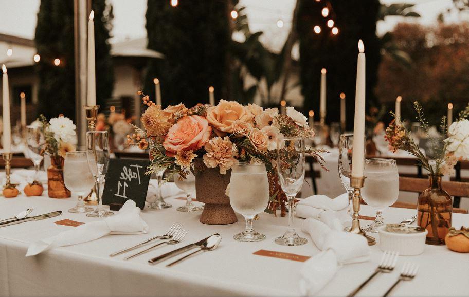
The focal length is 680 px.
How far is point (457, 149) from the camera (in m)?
1.345
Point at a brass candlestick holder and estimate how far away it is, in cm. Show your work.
Position in the image: (91, 128)
Opposite edges: (91, 105), (91, 204)
Size in pixels = 204 - 105 = 99 px
Physical size ≈ 25.7 cm
Depth = focal length × physical size / size in pixels = 680 × 25.7 / 99 = 176.5 cm
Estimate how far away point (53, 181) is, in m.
1.868
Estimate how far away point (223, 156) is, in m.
1.434
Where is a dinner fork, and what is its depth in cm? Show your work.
Position in the image: (161, 237)
Opposite edges: (109, 256), (182, 225)
Size in pixels = √((182 - 109)² + (256 - 225)²) = 79 px
Physical size ≈ 16.3 cm
Depth = focal length × physical size / size in pixels = 680 × 16.3 / 79 = 140.3 cm
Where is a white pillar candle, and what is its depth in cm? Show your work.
Position in the image: (359, 117)
Opposite edges: (357, 177), (361, 40)
Size in pixels = √((361 - 357)² + (177 - 40)²) = 137 px
Physical size ≈ 26.2 cm
Depth = focal length × physical size / size in pixels = 680 × 26.2 / 137 = 130.0 cm
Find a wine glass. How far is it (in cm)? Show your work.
Position in the image: (290, 181)
Opposite edges: (290, 137), (290, 245)
Size in pixels = 245 - 137 = 108 px
Physical size ≈ 21.0 cm
Depth = focal length × physical size / size in pixels = 680 × 21.0 / 108 = 132.2 cm
